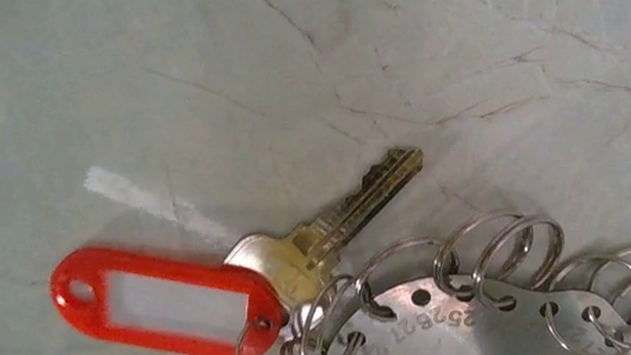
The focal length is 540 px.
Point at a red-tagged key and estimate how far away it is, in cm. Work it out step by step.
Location: (159, 303)
Edge pixels: (51, 288), (281, 321)
Size in pixels = sqrt((281 - 51)^2 + (321 - 288)^2) = 232 px
Physical size ≈ 4.9 cm
Depth = focal length * physical size / size in pixels = 540 * 4.9 / 232 = 11.4 cm
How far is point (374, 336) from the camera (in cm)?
12.6
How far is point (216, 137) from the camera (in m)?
0.104
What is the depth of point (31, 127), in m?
0.102
